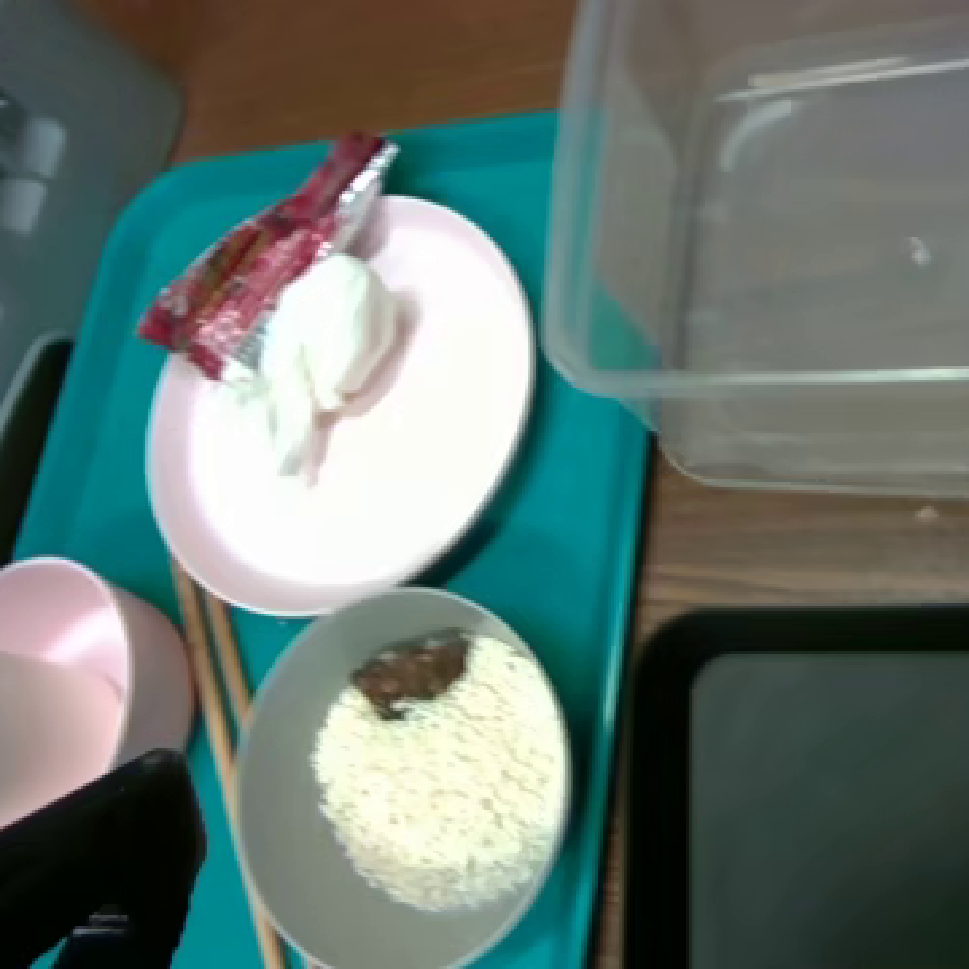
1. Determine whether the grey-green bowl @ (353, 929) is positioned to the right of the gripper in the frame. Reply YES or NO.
NO
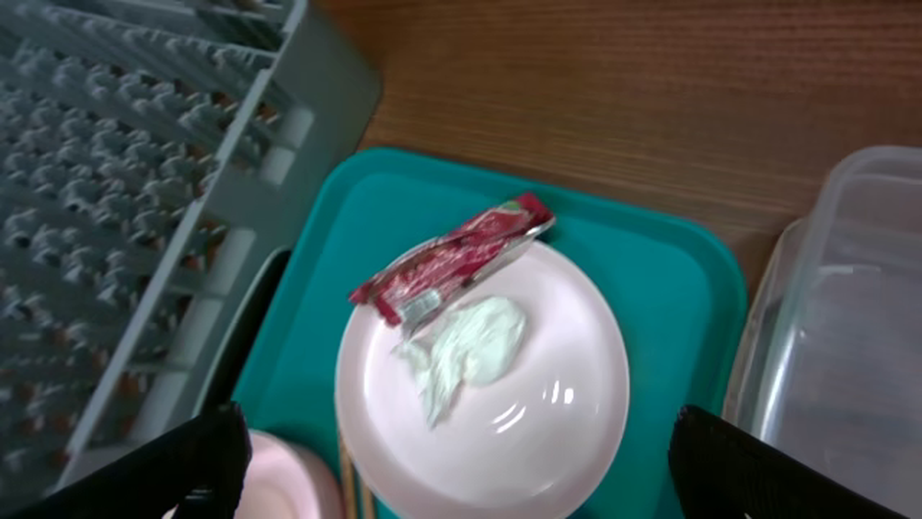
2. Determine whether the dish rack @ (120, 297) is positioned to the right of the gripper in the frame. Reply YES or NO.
NO
